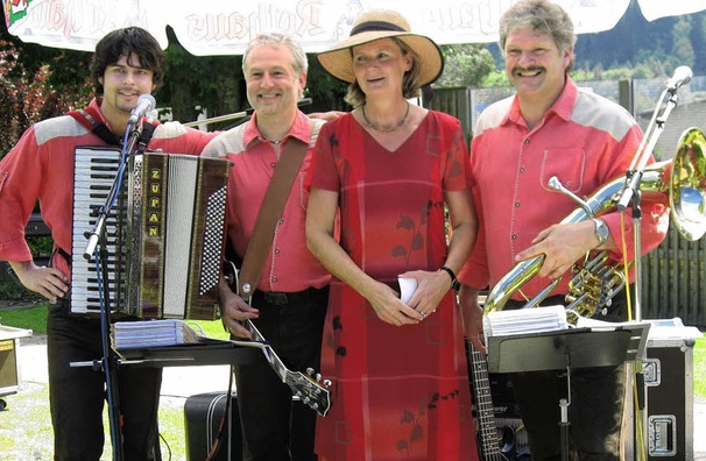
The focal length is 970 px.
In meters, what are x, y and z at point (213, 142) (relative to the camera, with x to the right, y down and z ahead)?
(-0.60, -0.38, 4.17)

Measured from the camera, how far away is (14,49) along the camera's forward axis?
13.2 m

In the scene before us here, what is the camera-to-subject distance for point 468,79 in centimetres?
2482

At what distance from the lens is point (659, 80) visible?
32.4ft

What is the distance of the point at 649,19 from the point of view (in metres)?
5.32

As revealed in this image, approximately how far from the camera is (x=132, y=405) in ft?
13.6

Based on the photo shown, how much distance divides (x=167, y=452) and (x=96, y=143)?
2.48 metres

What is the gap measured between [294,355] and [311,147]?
0.87 metres

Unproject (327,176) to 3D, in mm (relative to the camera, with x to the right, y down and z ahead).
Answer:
(-98, -212, 3808)

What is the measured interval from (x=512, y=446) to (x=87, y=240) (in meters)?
2.35

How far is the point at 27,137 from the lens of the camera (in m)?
4.09

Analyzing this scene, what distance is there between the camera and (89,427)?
13.2 feet

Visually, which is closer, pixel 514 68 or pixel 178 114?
pixel 514 68

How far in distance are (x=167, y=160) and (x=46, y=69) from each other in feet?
34.8

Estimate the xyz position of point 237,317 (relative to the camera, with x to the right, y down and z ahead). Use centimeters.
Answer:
(-46, 35, 388)

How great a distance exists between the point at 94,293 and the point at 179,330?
65cm

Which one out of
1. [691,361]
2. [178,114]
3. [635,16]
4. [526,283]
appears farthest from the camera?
[178,114]

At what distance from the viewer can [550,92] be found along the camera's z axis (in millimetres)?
3725

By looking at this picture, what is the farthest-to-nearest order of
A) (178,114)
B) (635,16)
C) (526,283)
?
1. (178,114)
2. (635,16)
3. (526,283)

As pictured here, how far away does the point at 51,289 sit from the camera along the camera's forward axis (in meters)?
4.02

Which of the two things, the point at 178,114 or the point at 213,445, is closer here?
the point at 213,445

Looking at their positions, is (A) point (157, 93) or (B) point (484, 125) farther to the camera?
(A) point (157, 93)

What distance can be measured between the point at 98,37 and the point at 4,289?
735 cm
